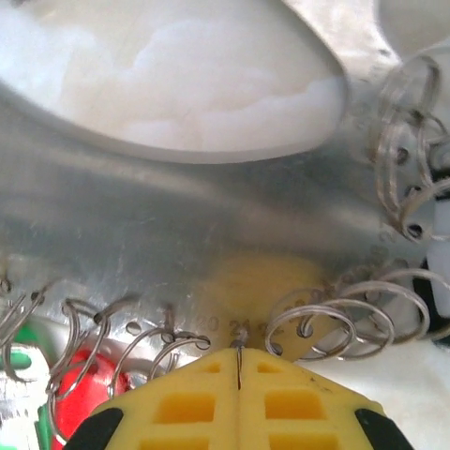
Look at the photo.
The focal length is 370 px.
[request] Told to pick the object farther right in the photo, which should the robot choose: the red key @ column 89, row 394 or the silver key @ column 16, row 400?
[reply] the red key
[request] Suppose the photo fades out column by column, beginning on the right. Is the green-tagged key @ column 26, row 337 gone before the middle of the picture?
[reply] no
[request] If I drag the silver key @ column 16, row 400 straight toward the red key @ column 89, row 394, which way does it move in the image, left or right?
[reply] right
